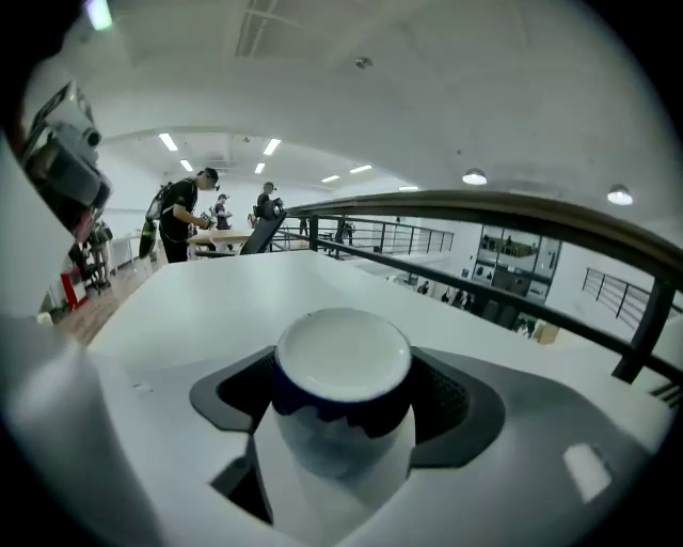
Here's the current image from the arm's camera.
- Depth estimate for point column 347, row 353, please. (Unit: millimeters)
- It's roughly 78 mm from the lens.
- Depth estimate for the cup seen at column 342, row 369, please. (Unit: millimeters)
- It's roughly 70 mm from the lens.
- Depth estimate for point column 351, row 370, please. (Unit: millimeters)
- It's roughly 70 mm from the lens.
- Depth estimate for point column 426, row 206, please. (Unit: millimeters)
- It's roughly 412 mm from the lens.
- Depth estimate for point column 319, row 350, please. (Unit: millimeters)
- It's roughly 76 mm from the lens.
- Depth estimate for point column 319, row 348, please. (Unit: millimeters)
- It's roughly 77 mm from the lens.
